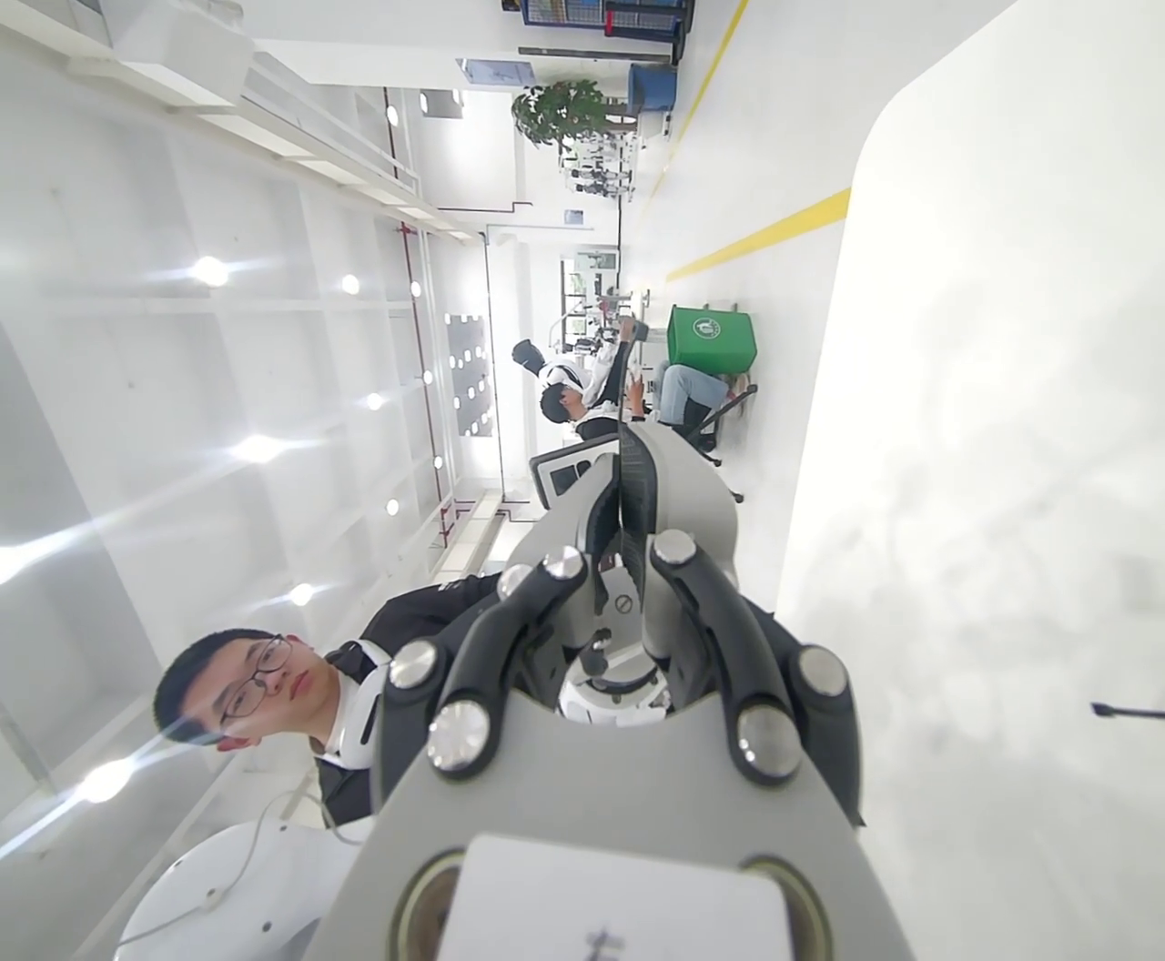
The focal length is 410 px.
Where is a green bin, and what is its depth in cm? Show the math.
Pixel: (714, 341)
Opposite edges: (709, 374), (714, 310)
Size in the image = sqrt((714 - 709)**2 + (374 - 310)**2) = 64 px
True size ~ 37.7 cm
Distance from the camera = focal length * true size / size in the image = 410 * 37.7 / 64 = 241.5 cm
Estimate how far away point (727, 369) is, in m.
2.310
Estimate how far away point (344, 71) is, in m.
4.229
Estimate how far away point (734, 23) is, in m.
2.734
